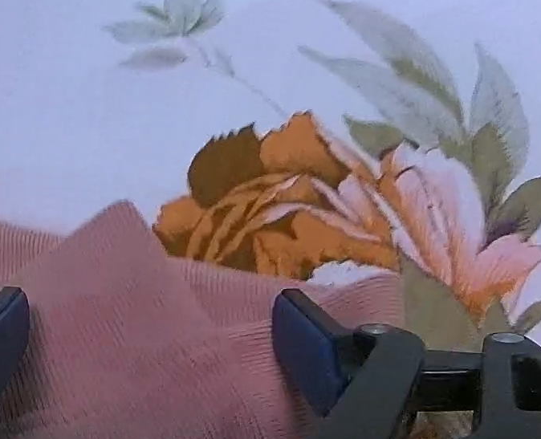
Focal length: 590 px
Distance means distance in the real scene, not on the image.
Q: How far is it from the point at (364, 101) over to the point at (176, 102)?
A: approximately 2.9 inches
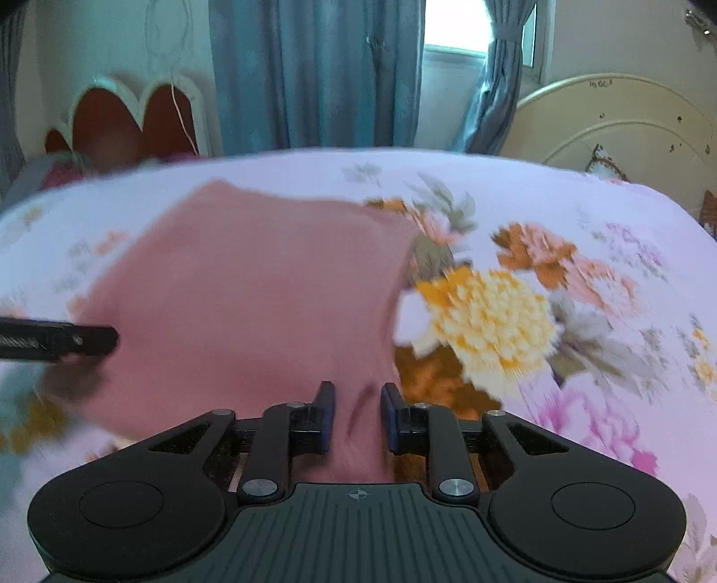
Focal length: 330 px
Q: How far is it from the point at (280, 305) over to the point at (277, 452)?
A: approximately 5.4 inches
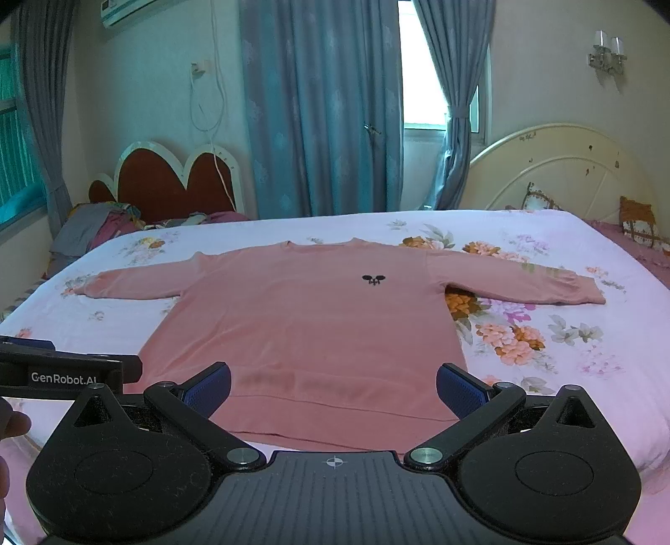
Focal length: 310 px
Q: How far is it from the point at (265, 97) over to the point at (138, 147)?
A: approximately 37.0 inches
